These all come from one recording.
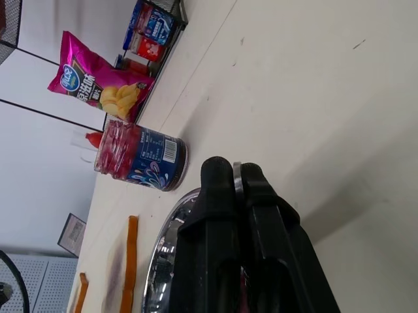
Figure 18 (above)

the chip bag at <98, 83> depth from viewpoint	51.7 cm.
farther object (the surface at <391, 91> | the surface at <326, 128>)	The surface at <326, 128>.
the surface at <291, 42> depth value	16.7 cm.
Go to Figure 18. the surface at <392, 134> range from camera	9.6 cm.
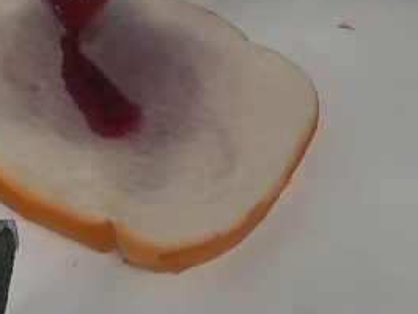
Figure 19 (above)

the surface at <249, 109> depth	21.0 cm.
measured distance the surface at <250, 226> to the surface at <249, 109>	4.4 cm.
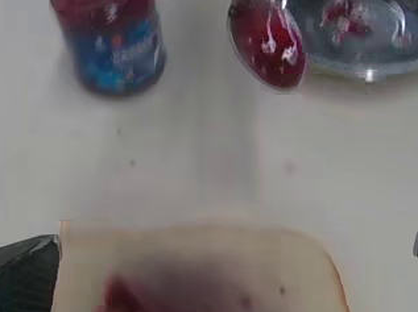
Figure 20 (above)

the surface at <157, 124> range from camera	31.1 cm.
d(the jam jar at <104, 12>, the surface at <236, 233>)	13.4 cm.
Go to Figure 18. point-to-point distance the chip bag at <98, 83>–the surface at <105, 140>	32.0 cm.
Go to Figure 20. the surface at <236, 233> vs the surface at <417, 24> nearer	The surface at <236, 233>.
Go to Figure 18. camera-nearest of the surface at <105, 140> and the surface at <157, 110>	The surface at <105, 140>.
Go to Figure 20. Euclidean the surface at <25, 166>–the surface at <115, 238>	8.2 cm.
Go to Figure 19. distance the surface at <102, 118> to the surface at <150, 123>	1.5 cm.
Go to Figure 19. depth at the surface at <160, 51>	22.0 cm.
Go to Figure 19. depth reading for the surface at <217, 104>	20.9 cm.
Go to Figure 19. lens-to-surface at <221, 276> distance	18.0 cm.
